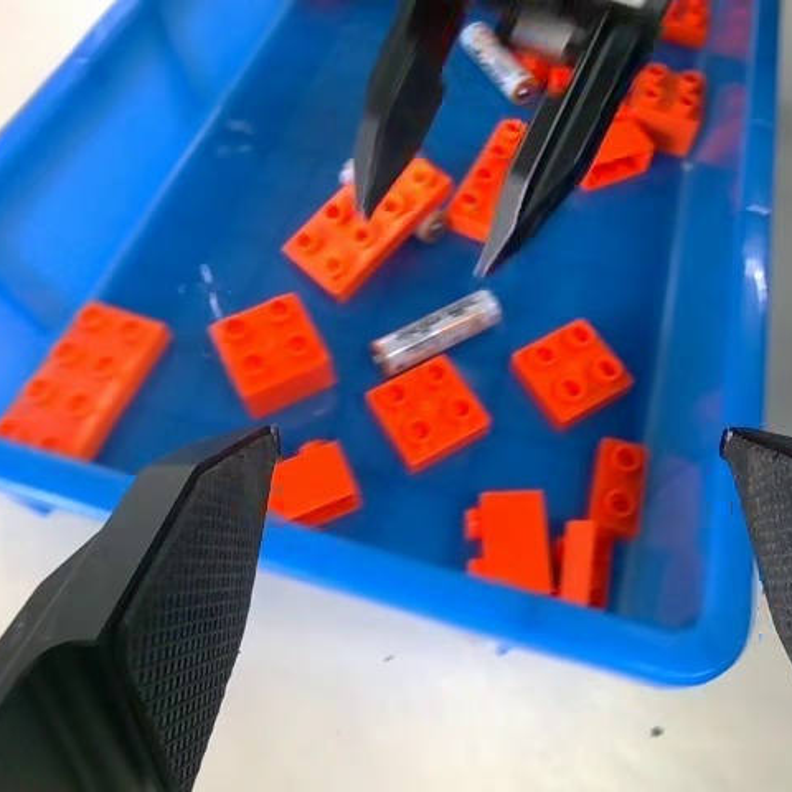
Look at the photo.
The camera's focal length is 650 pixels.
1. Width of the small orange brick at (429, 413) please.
approx. 3.0cm
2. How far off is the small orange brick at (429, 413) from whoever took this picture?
approx. 20.9cm
